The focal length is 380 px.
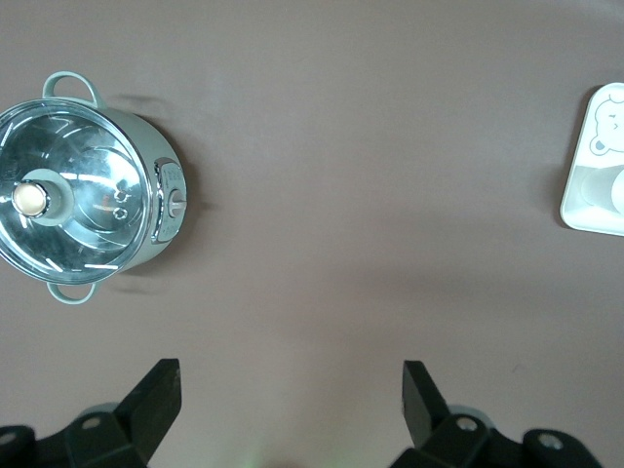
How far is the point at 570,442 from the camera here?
0.321 feet

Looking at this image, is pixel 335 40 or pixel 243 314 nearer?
pixel 335 40

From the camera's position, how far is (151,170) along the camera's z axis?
19.40 inches

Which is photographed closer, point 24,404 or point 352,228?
point 352,228

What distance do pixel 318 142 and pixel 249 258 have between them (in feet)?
0.725

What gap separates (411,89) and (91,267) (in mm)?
537

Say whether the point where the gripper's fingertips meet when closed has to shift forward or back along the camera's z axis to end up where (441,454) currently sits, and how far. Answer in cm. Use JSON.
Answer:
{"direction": "back", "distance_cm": 7.0}

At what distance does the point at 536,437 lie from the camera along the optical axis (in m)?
0.100

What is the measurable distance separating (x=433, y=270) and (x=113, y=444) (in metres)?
0.580

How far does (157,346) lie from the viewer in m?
0.669

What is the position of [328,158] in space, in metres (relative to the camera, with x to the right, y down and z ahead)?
(0.020, -0.126, 0.598)

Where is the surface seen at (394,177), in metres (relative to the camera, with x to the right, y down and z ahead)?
(0.126, -0.096, 0.599)

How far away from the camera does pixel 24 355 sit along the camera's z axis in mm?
682

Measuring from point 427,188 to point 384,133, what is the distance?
0.111 m

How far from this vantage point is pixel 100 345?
67.3cm

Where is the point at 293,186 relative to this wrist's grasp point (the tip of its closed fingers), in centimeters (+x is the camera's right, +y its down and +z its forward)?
(-2.4, -14.5, 44.4)

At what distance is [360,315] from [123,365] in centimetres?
43.6

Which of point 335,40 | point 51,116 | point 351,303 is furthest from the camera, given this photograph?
point 351,303

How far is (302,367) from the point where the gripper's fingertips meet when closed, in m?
0.526

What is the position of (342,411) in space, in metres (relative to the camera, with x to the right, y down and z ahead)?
(0.050, 0.312, 0.676)

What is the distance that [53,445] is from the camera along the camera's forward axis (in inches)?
4.17

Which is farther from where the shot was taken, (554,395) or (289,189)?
(554,395)

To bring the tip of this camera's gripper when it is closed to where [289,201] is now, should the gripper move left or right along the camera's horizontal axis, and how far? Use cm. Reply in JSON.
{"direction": "left", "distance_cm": 3.2}

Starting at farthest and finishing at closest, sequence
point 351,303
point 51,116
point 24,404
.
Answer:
1. point 24,404
2. point 351,303
3. point 51,116

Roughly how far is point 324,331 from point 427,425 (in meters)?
0.542

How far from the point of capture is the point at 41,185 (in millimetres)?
436

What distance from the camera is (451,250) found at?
2.021ft
